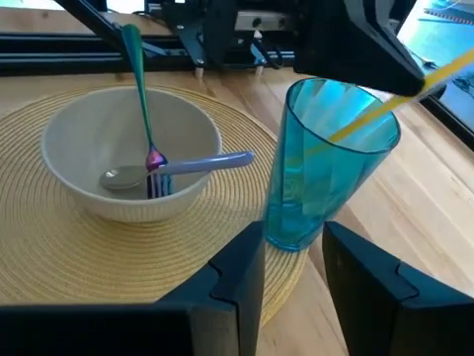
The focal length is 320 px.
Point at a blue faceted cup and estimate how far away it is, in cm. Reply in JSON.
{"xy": [326, 168], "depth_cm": 22.7}
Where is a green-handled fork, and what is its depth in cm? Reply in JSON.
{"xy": [138, 90], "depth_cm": 32.7}
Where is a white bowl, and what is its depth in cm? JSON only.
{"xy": [128, 159], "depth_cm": 35.4}
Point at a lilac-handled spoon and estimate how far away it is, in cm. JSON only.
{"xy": [203, 163], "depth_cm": 27.4}
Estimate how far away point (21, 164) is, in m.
0.32
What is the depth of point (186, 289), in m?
0.06
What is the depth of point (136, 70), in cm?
33.0
